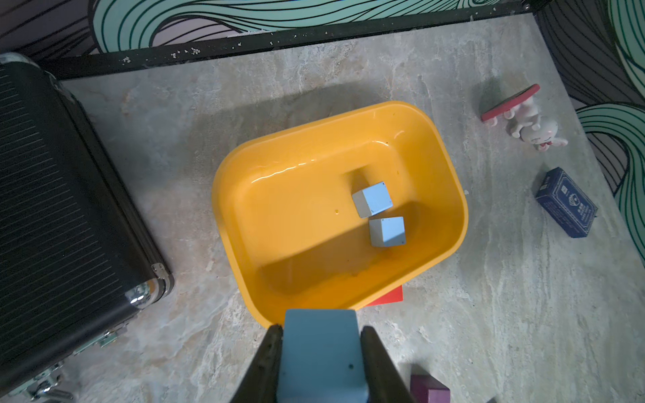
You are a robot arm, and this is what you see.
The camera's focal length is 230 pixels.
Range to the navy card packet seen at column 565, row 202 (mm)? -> Approximately 350 millimetres
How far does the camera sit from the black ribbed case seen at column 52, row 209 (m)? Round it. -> Approximately 0.16 metres
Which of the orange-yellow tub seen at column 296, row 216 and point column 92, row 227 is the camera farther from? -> The orange-yellow tub seen at column 296, row 216
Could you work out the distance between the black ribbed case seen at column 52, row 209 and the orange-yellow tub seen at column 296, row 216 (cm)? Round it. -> Approximately 19 centimetres
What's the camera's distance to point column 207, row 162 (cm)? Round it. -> Approximately 25 centimetres
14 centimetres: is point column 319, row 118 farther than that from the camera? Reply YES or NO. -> YES
